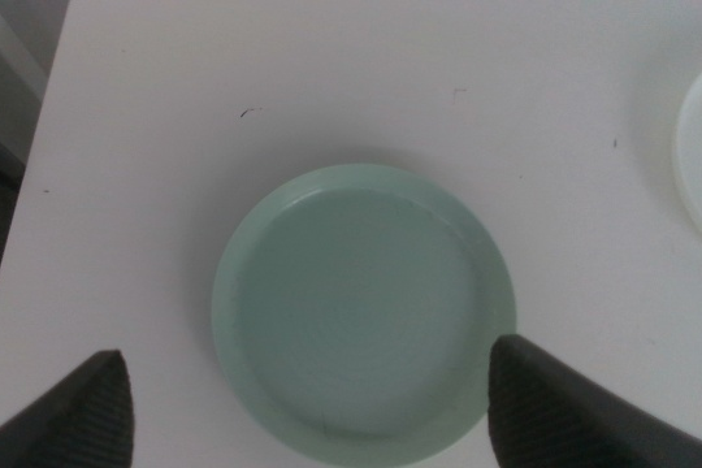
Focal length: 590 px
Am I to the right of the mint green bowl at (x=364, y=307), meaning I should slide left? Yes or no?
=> No
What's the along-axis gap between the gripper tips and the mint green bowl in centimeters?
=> 23.7 cm
